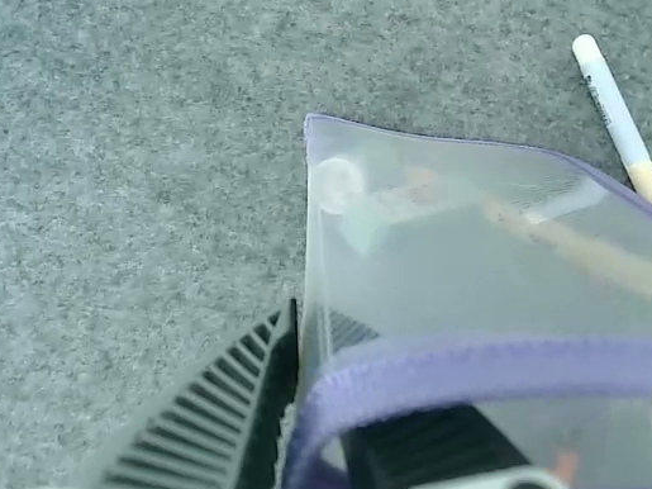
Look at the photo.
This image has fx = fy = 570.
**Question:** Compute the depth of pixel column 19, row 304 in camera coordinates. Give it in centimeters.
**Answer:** About 27.1 centimeters

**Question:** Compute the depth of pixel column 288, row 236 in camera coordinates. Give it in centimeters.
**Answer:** About 27.7 centimeters

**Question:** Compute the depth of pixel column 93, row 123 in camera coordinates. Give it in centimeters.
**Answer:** About 27.9 centimeters

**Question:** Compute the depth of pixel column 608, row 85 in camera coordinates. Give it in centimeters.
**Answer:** About 27.9 centimeters

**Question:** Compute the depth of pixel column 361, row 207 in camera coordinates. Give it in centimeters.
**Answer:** About 24.8 centimeters

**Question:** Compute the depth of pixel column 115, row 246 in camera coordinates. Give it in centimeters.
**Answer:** About 27.4 centimeters

